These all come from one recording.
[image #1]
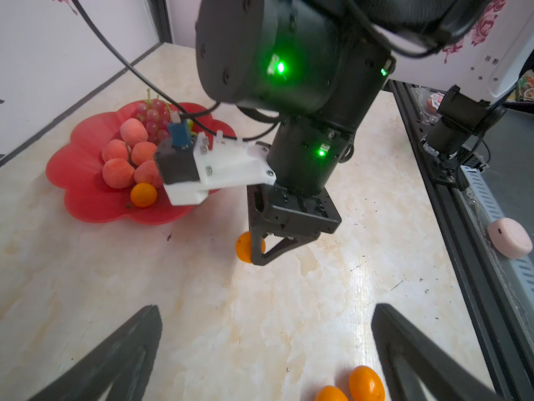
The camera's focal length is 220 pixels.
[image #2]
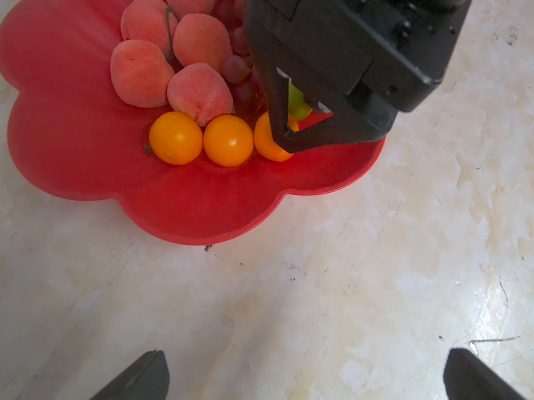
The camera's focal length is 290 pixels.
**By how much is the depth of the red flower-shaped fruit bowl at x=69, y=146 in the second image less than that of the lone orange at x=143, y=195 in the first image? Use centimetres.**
13.7 centimetres

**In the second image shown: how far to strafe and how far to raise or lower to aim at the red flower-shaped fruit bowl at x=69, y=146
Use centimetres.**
Left 13.6 centimetres / up 3.6 centimetres

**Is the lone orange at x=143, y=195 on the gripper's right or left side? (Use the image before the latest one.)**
Left

